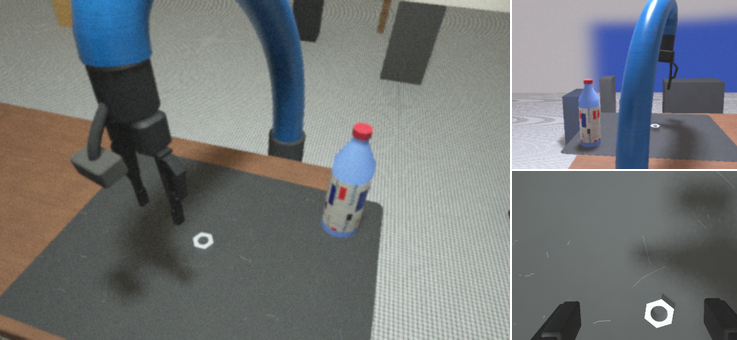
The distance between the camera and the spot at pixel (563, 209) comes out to 27.5 centimetres.
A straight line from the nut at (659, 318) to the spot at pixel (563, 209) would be 17.7 centimetres long.
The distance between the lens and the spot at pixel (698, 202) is 24.3 centimetres.
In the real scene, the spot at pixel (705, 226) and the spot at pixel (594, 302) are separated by 17.0 centimetres, point to point.
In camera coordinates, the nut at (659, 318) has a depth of 27.9 centimetres.
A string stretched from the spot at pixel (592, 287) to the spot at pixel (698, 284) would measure 13.3 centimetres.
